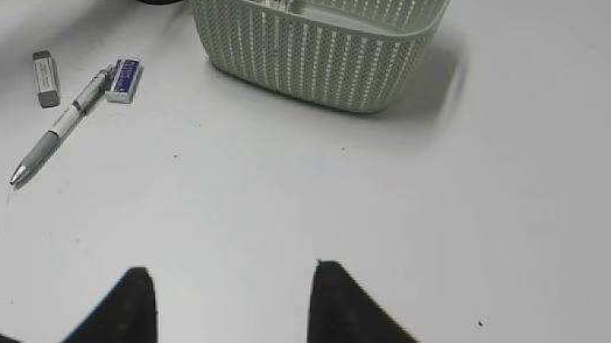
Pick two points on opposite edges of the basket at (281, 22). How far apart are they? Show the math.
Real size ~ 18.7 cm
Endpoints: (196, 22), (439, 22)
Apparent size = 439 - 196 = 243 px
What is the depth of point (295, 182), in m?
0.425
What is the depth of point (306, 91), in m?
0.462
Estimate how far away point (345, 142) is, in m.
0.448
